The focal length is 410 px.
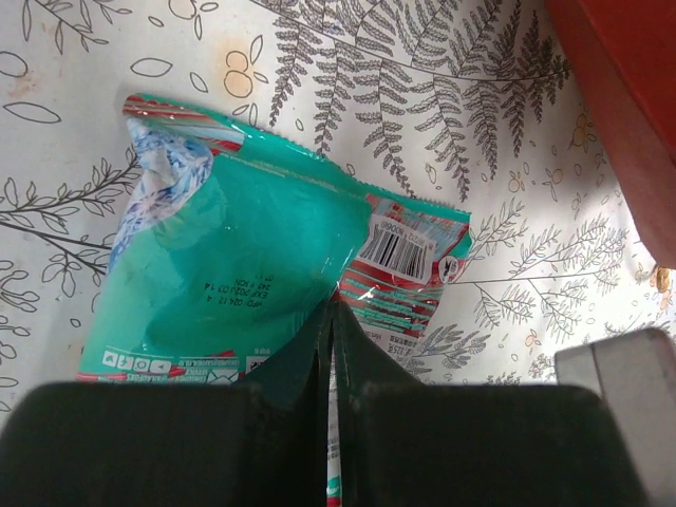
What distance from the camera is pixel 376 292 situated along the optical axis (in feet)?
0.517

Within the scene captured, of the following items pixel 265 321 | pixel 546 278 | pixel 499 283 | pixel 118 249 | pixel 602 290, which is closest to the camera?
pixel 118 249

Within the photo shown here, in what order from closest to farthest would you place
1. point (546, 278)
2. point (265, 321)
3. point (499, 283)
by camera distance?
point (265, 321) < point (499, 283) < point (546, 278)

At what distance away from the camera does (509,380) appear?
24.5cm

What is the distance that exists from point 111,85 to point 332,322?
0.090 m

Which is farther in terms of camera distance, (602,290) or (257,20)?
(602,290)

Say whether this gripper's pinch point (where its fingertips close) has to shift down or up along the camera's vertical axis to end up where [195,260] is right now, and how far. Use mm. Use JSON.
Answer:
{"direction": "up", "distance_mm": 18}

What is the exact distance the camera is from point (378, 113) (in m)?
0.153

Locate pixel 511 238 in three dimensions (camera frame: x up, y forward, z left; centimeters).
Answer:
(1.1, 21.0, -8.8)

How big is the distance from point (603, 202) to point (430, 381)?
0.152 meters

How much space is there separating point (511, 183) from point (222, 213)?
0.480 feet

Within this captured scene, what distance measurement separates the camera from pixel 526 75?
0.185 m

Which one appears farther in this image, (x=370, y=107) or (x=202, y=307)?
(x=370, y=107)

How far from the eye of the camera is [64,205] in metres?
0.112

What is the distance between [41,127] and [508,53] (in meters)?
0.175

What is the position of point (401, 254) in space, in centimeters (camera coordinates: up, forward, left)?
(0.2, 15.8, -2.4)

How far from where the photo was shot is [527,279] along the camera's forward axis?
226mm

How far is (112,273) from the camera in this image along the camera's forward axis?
0.107 meters

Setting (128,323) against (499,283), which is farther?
(499,283)

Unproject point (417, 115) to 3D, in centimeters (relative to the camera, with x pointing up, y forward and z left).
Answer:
(5.7, 16.1, -3.1)

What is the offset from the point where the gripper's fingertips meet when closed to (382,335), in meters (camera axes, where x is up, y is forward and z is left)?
(-0.013, 0.020, -0.021)

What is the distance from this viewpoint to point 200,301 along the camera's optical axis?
11.7 cm

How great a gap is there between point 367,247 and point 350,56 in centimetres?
6.7

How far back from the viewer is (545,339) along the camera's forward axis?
25.3 cm

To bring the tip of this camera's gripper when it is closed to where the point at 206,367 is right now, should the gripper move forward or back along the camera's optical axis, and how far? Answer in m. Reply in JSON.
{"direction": "back", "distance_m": 0.025}

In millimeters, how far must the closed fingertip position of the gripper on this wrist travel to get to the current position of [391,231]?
37

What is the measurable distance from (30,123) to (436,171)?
13.9 cm
